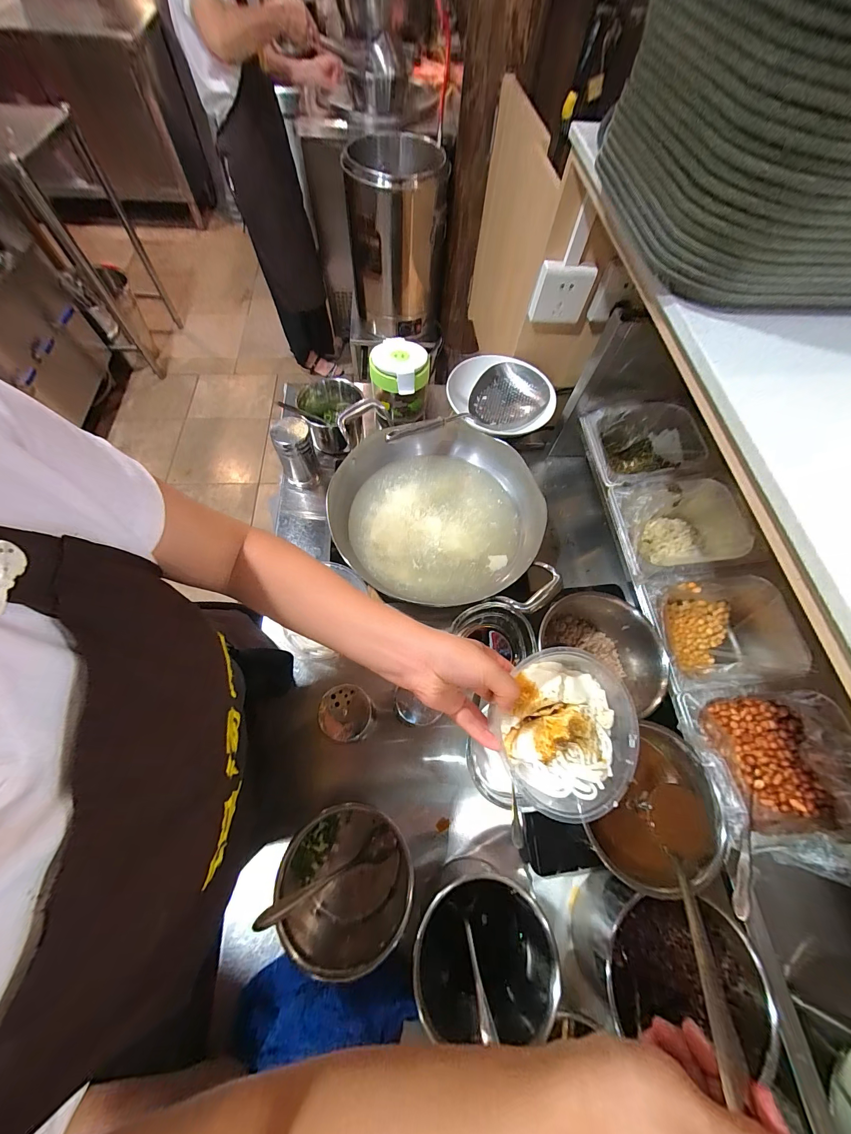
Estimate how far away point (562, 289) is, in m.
0.66
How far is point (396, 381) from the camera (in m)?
0.67
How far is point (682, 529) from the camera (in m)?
0.53
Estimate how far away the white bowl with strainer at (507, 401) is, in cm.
75.6
